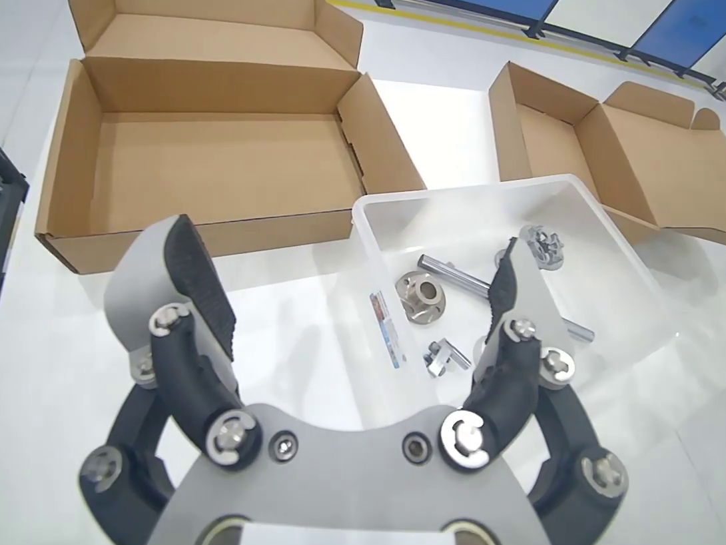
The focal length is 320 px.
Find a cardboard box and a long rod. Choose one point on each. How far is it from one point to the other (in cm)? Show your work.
Cardboard box: at (224, 102), depth ≈ 39.9 cm
Long rod: at (428, 264), depth ≈ 35.2 cm
Gap across the image ≈ 31.4 cm
Depth gap = 39.9 - 35.2 = 4.7 cm
Straight-line distance = sqrt(gap across the image^2 + depth gap^2) = sqrt(31.4^2 + 4.7^2) = 31.7 cm
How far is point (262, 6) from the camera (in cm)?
49.0
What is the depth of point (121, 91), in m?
0.350
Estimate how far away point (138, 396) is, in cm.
8.1
